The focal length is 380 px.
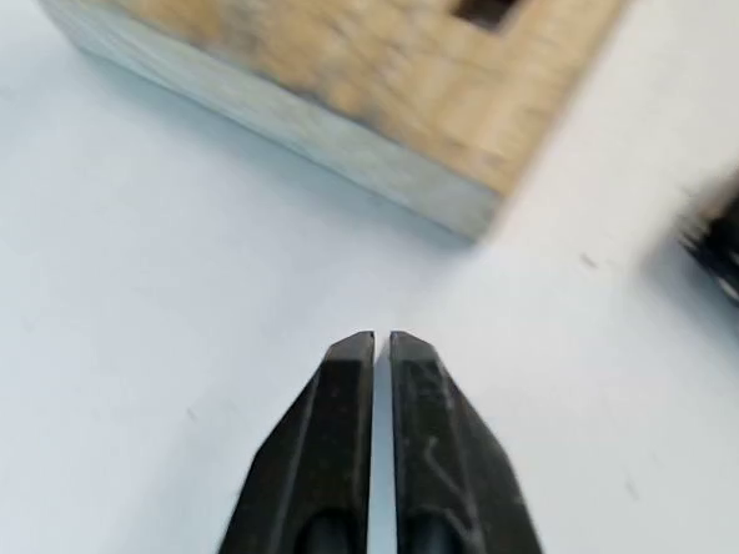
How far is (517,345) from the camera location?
10.5cm

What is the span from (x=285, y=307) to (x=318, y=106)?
5.6 cm

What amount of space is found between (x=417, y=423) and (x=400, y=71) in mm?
86

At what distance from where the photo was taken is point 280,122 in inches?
4.76

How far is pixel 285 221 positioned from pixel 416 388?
0.077 metres

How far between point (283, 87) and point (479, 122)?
0.168ft

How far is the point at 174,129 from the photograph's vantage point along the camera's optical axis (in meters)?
0.141

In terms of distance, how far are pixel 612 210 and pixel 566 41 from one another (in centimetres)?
4.8

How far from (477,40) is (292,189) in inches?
2.63

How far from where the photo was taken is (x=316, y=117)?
0.106m

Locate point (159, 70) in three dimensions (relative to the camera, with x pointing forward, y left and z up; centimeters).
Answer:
(13.7, 7.3, 7.1)

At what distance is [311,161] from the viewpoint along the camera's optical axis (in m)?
0.131

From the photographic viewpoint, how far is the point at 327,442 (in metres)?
0.059

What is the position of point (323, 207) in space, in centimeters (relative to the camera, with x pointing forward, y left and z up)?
(12.5, 1.5, 2.2)

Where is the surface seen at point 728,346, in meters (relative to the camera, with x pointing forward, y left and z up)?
(0.101, -0.098, -0.019)

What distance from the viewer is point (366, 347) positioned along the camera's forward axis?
0.258ft

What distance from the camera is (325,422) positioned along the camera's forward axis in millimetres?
62

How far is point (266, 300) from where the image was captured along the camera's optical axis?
0.380 ft
